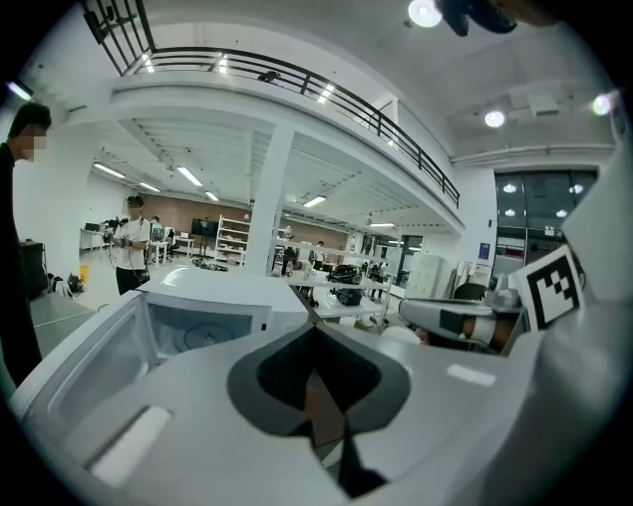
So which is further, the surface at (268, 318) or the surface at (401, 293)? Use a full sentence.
Given the surface at (268, 318) and the surface at (401, 293), the farther one from the lens is the surface at (401, 293).
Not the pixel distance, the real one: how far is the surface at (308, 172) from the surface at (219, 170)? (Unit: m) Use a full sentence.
Going straight from the surface at (308, 172) to the surface at (219, 170) covers 2.2 m.
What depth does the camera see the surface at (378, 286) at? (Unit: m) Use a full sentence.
In camera coordinates, the surface at (378, 286) has a depth of 2.2 m.
